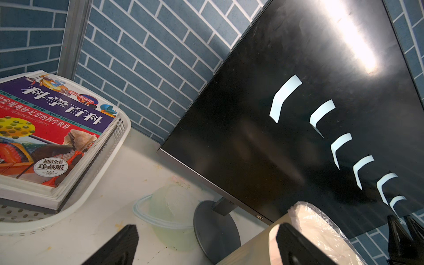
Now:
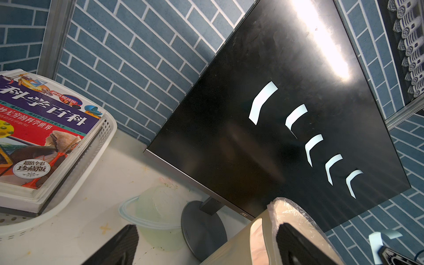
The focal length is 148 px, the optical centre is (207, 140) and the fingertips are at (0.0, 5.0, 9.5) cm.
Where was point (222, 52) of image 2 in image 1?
[241, 44]
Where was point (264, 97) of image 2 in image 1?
[287, 92]
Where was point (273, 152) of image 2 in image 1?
[293, 153]
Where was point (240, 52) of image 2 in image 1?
[260, 43]
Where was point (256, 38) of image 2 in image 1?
[280, 27]
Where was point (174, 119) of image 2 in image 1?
[188, 117]
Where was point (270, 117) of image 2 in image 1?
[293, 114]
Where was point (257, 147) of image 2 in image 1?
[276, 146]
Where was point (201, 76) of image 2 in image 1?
[218, 71]
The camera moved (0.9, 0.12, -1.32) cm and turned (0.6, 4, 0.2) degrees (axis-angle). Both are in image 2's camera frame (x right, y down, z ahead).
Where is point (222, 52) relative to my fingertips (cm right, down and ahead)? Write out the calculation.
Match in image 1: (241, 44)
Lens distortion: small
Without the rotation = (241, 44) rotated by (-0.6, -4, -0.2) degrees = (230, 47)
Disparity in x = 230 - 222 = 8 px, too small to triangulate
Estimated depth ≈ 21.8 cm
Right of the camera ≈ 2.2 cm
Down from the camera ≈ -12.2 cm
Offset = (right, down, depth) - fingertips = (2.2, -12.2, 21.8) - (0.0, 5.0, 9.5) = (2.2, -17.2, 12.3) cm
If I closed now, would that point be between the fingertips? no
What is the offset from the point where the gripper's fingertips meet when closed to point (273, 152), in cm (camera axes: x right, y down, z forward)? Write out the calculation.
Match in image 1: (293, 153)
Lens distortion: small
Without the rotation = (293, 153) rotated by (-0.6, -4, -0.2) degrees = (280, 154)
Disparity in x = 280 - 273 = 7 px, too small to triangulate
Estimated depth ≈ 31.9 cm
Right of the camera ≈ 14.1 cm
Down from the camera ≈ 2.4 cm
Offset = (right, down, depth) - fingertips = (14.1, 2.4, 31.9) - (0.0, 5.0, 9.5) = (14.1, -2.6, 22.4) cm
If I closed now, would that point be between the fingertips? no
